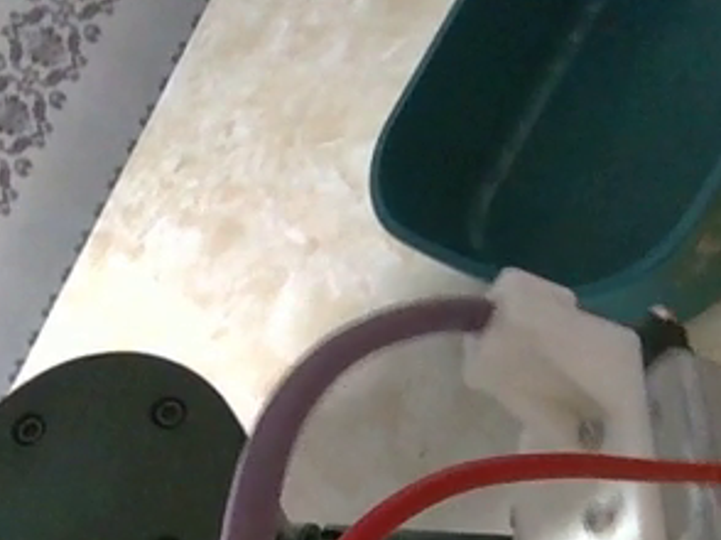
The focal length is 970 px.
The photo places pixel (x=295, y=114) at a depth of 60.8 centimetres.
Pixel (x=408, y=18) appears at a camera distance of 57.4 centimetres.
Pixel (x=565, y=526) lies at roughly 17.9 centimetres from the camera.
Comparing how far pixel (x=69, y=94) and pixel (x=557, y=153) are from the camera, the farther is pixel (x=69, y=94).
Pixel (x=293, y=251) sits 55.4 centimetres from the camera.
